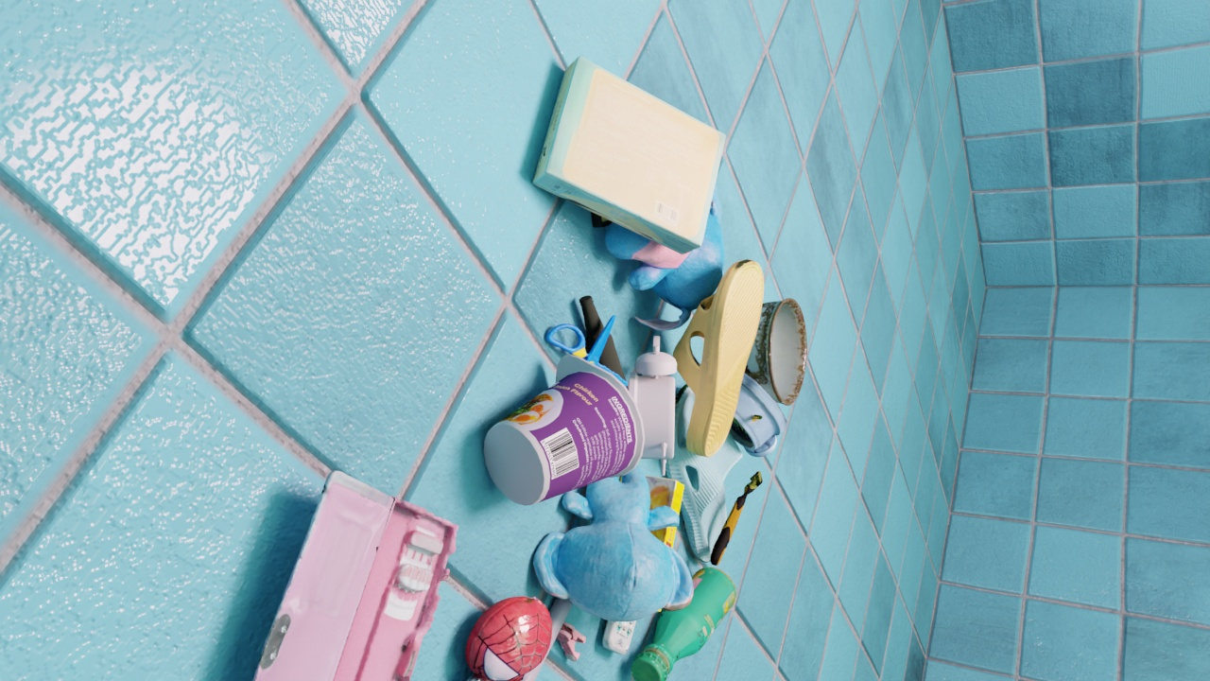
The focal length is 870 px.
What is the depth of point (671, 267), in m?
0.999
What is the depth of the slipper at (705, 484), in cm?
118.8
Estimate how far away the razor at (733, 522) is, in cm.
121.0
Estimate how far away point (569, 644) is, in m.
0.944
